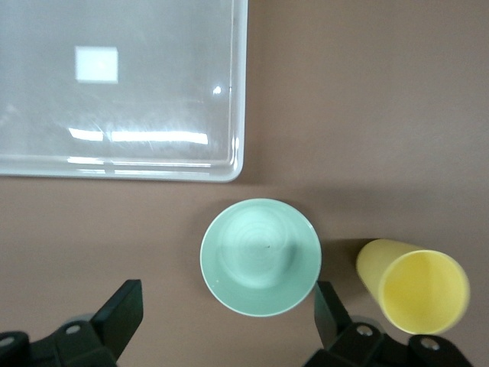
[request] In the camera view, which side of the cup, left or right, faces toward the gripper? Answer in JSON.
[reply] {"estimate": "left"}
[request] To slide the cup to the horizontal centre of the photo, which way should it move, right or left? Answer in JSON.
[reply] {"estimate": "left"}
